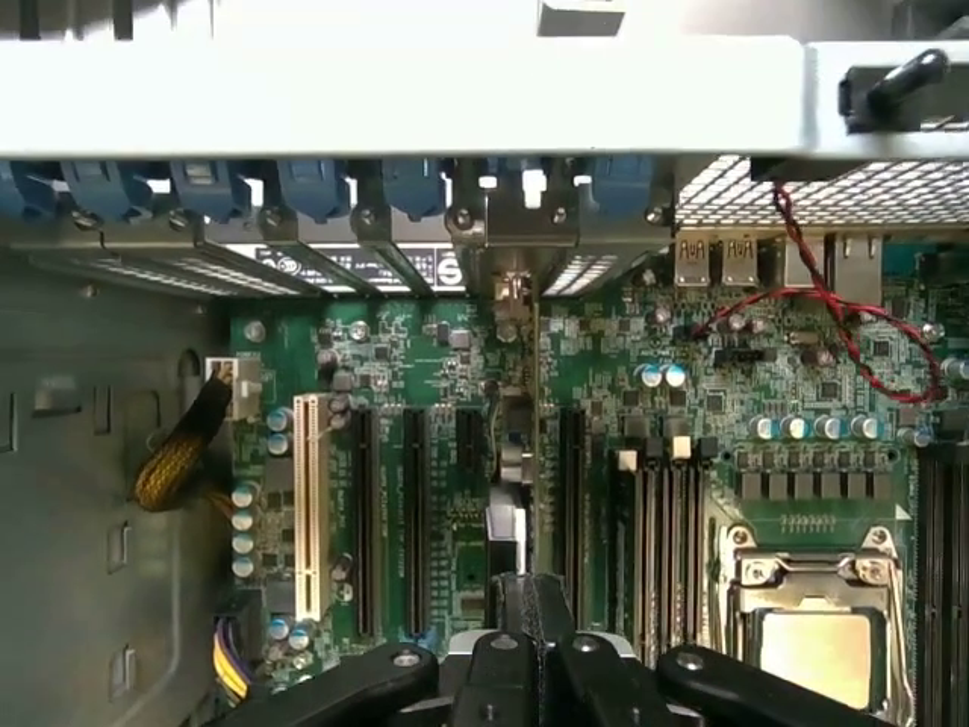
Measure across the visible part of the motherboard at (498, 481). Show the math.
Real size ~ 27.5 cm
Opposite edges: (235, 467), (918, 505)
Size in the image = sqrt((918 - 235)**2 + (505 - 467)**2) = 684 px
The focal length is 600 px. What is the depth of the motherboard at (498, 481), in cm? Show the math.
Distance from the camera = focal length * real size / size in the image = 600 * 27.5 / 684 = 24.1 cm
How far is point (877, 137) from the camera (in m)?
0.09
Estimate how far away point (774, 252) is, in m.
0.21
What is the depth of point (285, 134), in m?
0.09
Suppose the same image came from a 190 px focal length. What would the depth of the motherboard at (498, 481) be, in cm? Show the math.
Distance from the camera = focal length * real size / size in the image = 190 * 27.5 / 684 = 7.6 cm
